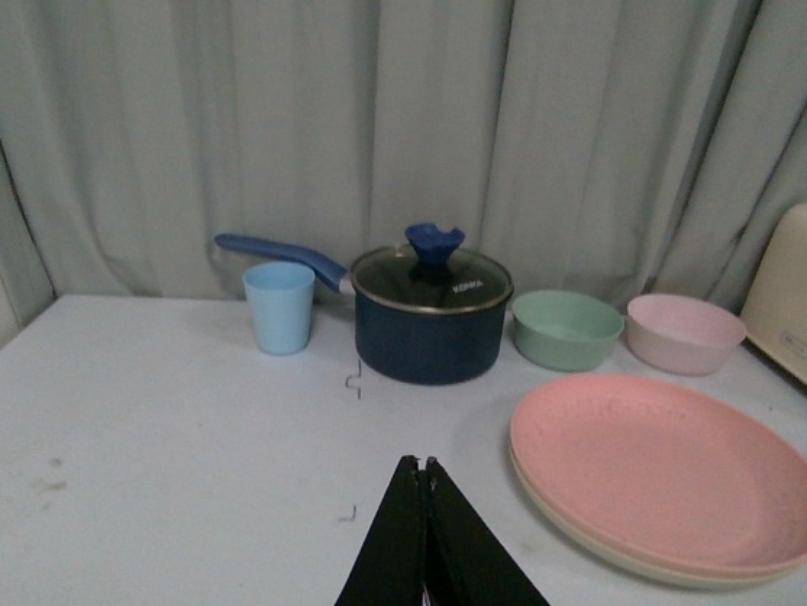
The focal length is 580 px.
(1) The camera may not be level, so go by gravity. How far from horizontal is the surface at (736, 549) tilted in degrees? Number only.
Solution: 10
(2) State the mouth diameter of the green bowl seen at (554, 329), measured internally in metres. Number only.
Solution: 0.117
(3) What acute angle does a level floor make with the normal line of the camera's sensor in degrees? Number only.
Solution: 26
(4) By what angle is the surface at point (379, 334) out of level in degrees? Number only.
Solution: 84
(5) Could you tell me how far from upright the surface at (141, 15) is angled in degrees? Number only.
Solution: 3
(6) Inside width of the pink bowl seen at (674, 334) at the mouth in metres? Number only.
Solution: 0.117
